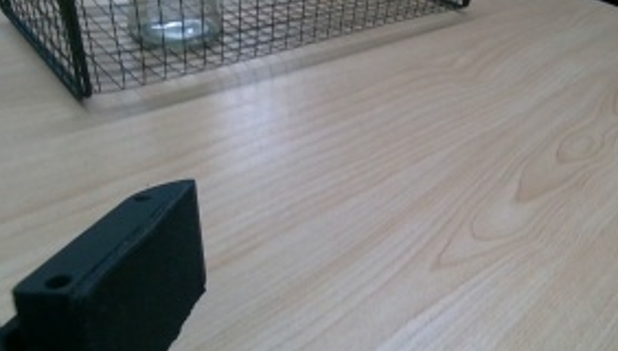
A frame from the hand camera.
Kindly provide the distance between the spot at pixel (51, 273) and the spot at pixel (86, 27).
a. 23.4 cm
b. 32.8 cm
b
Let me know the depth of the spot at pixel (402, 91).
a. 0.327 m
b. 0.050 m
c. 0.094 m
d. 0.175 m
a
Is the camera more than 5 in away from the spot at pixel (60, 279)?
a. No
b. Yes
a
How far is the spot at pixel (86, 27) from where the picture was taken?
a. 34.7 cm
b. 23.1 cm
a
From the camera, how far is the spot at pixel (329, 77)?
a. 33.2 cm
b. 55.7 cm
a
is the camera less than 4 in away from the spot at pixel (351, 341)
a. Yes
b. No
b
